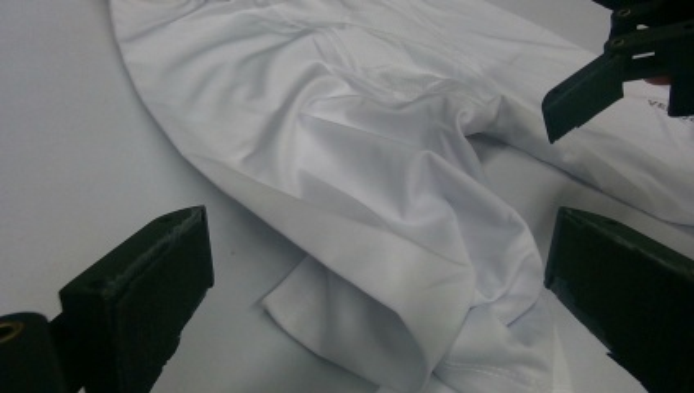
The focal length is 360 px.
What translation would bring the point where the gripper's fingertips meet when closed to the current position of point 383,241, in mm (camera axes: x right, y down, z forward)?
(4, 10, 23)

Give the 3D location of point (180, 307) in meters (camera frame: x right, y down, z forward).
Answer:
(-0.034, 0.023, 0.073)

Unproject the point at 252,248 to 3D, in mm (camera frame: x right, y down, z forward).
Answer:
(-43, 24, 164)

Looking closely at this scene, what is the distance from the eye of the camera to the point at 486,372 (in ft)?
0.464

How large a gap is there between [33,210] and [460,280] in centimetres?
18.4

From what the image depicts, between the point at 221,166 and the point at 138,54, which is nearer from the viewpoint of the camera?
the point at 221,166

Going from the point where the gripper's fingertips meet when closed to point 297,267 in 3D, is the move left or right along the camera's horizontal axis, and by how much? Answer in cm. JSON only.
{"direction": "left", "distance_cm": 3.2}

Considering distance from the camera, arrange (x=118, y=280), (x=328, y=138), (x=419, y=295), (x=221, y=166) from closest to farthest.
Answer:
(x=118, y=280) < (x=419, y=295) < (x=221, y=166) < (x=328, y=138)

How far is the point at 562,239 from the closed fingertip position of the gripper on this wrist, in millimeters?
51

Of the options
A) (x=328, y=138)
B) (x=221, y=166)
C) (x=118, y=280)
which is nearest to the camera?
(x=118, y=280)

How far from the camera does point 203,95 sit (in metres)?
0.217

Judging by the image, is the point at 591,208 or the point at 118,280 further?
the point at 591,208

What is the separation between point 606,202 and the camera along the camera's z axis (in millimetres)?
236

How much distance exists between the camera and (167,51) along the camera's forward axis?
236mm

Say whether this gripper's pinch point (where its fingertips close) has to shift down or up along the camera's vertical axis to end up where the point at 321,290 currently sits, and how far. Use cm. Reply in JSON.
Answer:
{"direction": "down", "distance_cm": 3.4}

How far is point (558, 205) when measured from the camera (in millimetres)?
224

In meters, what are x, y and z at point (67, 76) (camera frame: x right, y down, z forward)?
(-0.163, -0.070, 0.205)

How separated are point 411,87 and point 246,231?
0.548ft

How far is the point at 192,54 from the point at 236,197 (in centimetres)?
13.5

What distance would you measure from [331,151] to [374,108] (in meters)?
0.050

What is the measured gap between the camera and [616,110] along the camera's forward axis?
1.024ft

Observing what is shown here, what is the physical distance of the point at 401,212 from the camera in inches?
7.41

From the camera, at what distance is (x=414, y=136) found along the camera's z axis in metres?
0.217

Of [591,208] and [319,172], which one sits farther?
[591,208]

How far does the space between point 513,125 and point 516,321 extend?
0.440 feet

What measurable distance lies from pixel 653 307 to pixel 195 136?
0.200 meters

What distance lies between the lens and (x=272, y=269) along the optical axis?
0.524ft
